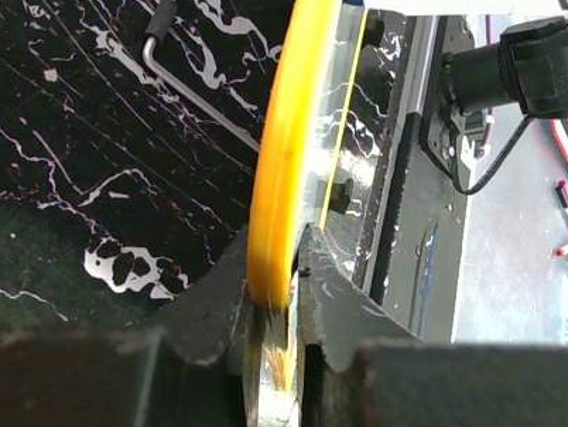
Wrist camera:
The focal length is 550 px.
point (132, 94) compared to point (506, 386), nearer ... point (506, 386)
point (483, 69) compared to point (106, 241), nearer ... point (106, 241)
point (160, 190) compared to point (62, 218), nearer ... point (62, 218)
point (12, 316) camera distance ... 23 cm
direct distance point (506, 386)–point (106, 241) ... 25 cm
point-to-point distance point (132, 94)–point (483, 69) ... 38 cm
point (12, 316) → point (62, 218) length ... 5 cm
